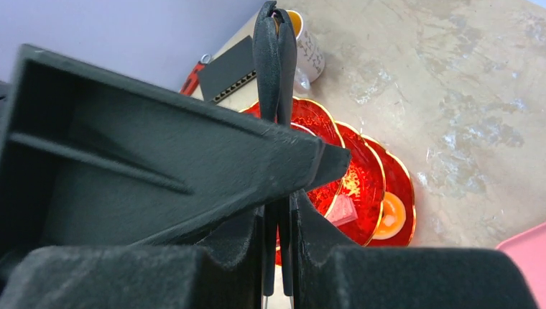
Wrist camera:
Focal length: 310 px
- What's the z-distance of the spot at (429, 148) from the camera in m? Return JSON.
- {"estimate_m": 0.474}
- What's the z-distance of the spot at (156, 286) from the camera in m? Return JSON.
- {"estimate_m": 0.032}
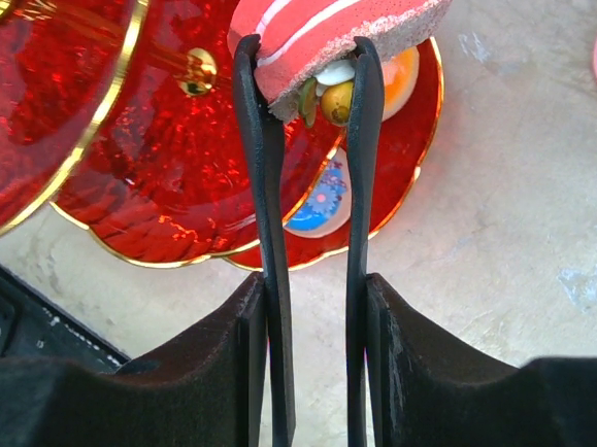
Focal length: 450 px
- What's the z-distance of the spot at (329, 327) from the camera in m? Return JSON.
- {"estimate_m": 0.347}
- What's the z-distance of the spot at (250, 430) from the camera in m? Return JSON.
- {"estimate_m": 0.104}
